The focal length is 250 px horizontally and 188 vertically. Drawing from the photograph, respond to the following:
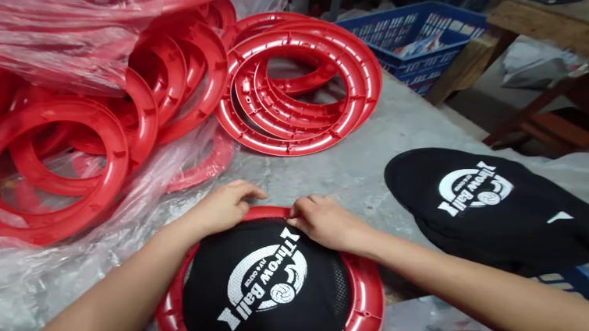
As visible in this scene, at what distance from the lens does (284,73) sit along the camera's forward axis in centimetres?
75.2

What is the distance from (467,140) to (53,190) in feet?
2.605

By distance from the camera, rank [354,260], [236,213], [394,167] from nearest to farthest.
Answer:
[236,213] → [354,260] → [394,167]

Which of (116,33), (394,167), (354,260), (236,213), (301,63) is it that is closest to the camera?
(236,213)

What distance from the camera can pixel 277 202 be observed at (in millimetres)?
416

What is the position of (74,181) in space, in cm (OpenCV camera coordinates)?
(-37.4, 3.2, 36.1)

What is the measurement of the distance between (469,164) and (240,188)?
43.2 cm

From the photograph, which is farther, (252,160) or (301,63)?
(301,63)

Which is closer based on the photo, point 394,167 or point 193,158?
point 193,158

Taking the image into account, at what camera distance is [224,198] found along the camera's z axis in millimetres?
290

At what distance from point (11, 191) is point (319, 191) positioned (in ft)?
1.859

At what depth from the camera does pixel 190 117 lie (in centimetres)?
41.5

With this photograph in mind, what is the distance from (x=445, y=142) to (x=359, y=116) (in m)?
0.189

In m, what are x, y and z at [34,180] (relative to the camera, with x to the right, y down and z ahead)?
(-0.455, 0.028, 0.359)

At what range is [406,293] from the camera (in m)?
0.328

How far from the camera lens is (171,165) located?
0.374 metres

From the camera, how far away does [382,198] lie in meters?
0.451

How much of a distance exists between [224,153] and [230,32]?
0.418 metres

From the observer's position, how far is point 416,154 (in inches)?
21.42

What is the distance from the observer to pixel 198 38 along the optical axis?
0.449 metres

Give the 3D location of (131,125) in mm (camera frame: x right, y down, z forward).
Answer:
(-302, -97, 432)

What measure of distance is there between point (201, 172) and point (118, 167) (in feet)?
0.441

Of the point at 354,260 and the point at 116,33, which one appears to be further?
the point at 116,33
